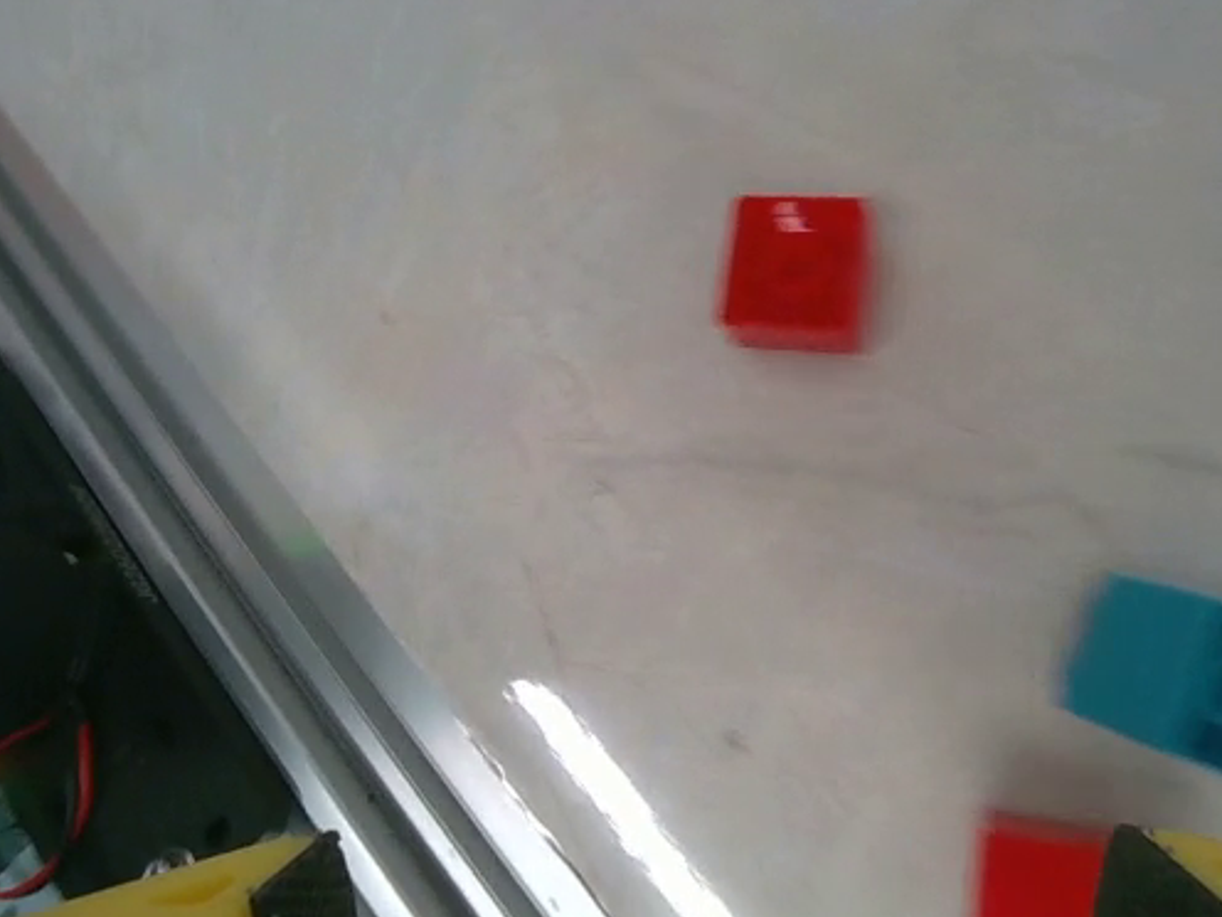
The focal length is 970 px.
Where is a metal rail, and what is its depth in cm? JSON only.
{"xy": [205, 595], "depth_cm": 27.9}
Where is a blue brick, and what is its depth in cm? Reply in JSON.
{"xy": [1186, 674], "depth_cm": 18.4}
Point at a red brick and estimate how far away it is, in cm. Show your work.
Pixel: (794, 272)
Opposite edges: (795, 195), (795, 351)
Apparent span = 351 - 195 = 156 px
Physical span: about 3.5 cm
Depth = focal length * physical span / apparent span = 970 * 3.5 / 156 = 21.8 cm
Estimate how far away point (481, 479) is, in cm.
26.1
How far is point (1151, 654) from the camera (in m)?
0.19
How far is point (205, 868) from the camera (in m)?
0.08
